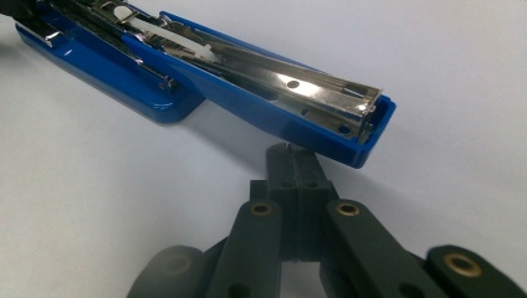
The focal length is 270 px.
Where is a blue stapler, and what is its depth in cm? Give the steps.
Position in the image: (159, 61)
Edges: (188, 113), (217, 32)
Size in pixels = √((217 - 188)² + (113 - 32)²) = 86 px
True size ≈ 4.0 cm
Depth = focal length · true size / size in pixels = 270 · 4.0 / 86 = 12.6 cm
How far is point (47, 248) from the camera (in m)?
0.100
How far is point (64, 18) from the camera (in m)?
0.145
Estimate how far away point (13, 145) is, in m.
0.124
